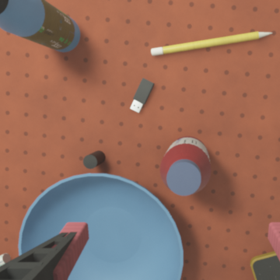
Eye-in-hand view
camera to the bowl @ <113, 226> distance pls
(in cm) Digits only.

37

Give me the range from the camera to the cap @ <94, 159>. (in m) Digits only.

0.34

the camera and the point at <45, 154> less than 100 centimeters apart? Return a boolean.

True

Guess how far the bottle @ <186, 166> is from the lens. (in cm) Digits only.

24

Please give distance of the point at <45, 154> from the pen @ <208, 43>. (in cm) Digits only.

25

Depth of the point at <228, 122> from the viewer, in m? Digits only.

0.33

